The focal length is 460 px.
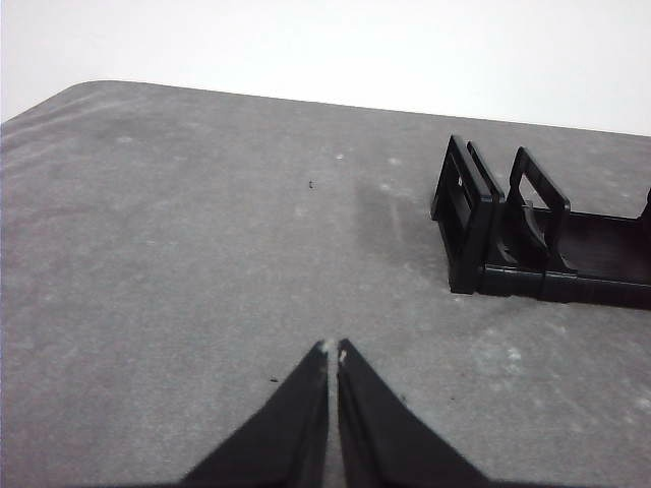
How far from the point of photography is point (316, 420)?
96 millimetres

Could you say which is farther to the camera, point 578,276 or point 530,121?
point 530,121

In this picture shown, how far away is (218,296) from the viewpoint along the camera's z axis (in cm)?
31.0

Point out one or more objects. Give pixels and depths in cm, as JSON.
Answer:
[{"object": "rack", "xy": [529, 239], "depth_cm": 37.6}]

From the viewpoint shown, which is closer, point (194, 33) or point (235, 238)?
point (235, 238)

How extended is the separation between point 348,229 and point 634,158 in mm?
467

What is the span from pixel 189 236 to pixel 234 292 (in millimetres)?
79

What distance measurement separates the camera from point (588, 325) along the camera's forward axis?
12.69 inches

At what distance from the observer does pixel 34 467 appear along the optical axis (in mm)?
203

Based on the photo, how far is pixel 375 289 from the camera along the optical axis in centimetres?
33.3

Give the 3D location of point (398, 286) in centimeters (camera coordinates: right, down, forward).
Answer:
(4.8, 3.1, 33.8)

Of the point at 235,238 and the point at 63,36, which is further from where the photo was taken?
the point at 63,36

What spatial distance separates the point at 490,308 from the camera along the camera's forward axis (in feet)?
1.071

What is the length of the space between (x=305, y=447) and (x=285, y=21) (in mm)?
665

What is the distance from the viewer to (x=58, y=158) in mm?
460

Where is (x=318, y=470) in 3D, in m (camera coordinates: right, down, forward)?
(-0.003, 0.050, 0.103)

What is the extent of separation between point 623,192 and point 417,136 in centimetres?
25.0

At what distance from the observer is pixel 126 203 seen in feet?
1.310
